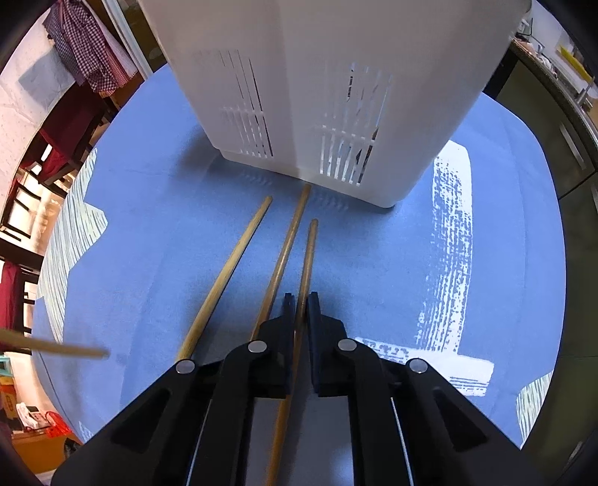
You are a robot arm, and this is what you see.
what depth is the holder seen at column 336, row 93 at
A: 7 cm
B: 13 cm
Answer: A
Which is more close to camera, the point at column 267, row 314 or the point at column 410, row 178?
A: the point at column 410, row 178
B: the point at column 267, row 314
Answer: A
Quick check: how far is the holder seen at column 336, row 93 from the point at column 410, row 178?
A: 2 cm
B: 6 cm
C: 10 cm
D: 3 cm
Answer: B
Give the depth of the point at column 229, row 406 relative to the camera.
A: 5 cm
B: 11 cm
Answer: A
